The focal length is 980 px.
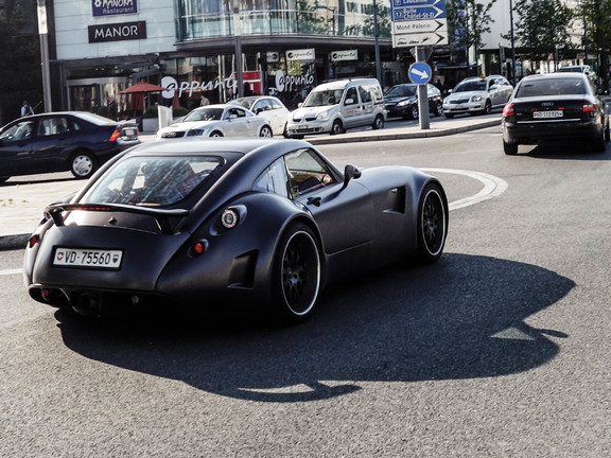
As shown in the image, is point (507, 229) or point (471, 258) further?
point (507, 229)

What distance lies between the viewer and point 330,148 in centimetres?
2608

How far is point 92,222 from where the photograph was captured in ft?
19.1

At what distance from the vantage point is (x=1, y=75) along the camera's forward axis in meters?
57.4

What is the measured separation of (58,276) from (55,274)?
0.03 metres

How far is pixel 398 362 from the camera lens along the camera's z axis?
5178 millimetres

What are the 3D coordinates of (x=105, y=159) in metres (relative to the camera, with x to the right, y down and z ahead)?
(-4.24, -1.47, 20.72)

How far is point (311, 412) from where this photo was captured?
4.39m

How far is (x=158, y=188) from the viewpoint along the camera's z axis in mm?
6117

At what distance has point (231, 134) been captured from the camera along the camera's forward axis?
28.3 m

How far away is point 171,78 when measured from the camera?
56217mm

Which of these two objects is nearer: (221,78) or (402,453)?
(402,453)

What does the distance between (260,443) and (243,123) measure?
2547 centimetres

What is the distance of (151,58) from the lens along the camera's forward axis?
185ft

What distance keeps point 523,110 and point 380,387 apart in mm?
14220

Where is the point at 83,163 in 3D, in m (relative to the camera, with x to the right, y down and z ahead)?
(-4.67, -1.37, 20.51)

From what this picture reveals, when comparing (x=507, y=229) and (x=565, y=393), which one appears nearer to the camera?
(x=565, y=393)

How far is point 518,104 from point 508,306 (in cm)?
1253

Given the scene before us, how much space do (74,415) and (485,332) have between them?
8.06 ft

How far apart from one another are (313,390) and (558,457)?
1.37 meters

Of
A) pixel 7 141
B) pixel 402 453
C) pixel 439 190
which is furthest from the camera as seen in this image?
pixel 7 141

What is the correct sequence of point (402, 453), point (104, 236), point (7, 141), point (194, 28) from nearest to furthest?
1. point (402, 453)
2. point (104, 236)
3. point (7, 141)
4. point (194, 28)

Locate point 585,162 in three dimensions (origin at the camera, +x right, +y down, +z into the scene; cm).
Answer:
(475, -113, 1663)
